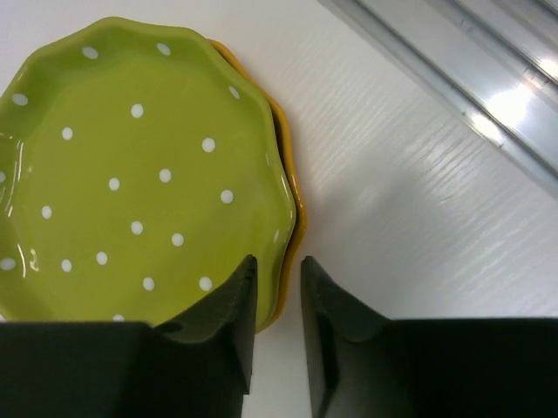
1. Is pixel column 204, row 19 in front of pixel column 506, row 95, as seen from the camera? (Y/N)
N
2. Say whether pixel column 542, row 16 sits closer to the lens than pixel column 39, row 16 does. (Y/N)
Y
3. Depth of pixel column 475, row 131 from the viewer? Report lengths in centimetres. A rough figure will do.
15 cm
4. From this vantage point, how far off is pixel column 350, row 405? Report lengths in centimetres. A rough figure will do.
6 cm
